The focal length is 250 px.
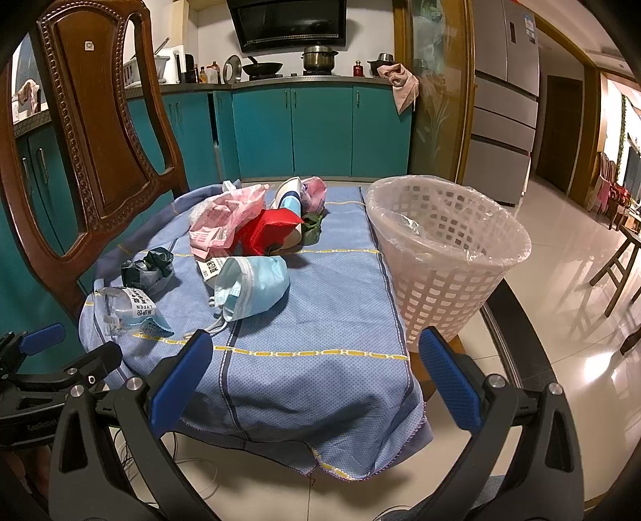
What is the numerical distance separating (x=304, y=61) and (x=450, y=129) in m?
1.22

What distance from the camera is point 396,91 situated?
1290 mm

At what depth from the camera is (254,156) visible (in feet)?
5.48

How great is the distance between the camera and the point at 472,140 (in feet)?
4.30

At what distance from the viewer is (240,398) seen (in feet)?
0.62

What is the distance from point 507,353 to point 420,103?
152.2 cm

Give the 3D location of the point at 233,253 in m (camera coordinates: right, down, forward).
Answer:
(-0.103, -0.009, 0.291)

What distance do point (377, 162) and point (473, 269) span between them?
5.320ft

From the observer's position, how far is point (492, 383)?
0.06m

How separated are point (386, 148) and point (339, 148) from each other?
0.34 m

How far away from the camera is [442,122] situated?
1020 mm

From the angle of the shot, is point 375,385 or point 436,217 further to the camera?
point 436,217

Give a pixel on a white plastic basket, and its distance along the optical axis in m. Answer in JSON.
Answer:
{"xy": [445, 256], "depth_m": 0.245}

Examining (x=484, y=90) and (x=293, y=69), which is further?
(x=293, y=69)

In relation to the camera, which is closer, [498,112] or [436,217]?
[436,217]

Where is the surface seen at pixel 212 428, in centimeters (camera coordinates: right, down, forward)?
(-12.3, 19.7, 22.1)

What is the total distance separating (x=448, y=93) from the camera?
894 mm

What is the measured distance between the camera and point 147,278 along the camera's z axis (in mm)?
254
